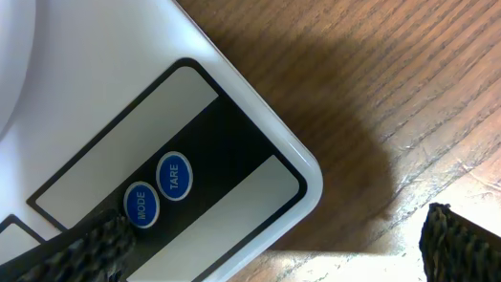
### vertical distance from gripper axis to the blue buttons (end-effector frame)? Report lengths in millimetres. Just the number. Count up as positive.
17

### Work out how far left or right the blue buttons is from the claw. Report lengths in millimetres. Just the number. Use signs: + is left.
30

